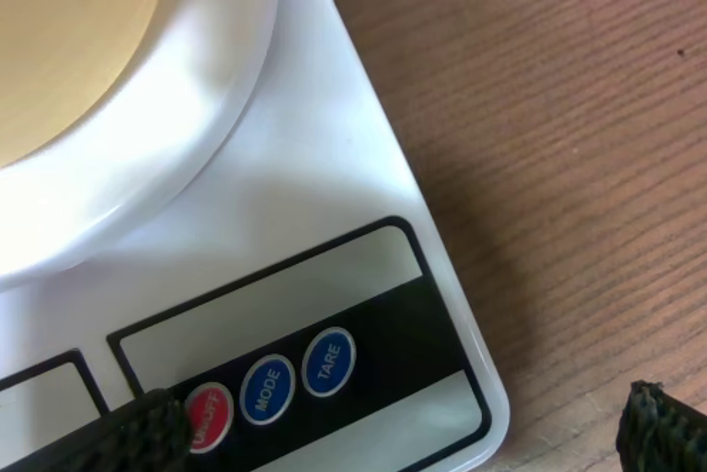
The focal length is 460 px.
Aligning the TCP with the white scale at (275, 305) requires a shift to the left.
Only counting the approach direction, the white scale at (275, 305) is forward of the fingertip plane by 1.4 cm.
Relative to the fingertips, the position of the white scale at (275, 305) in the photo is higher.
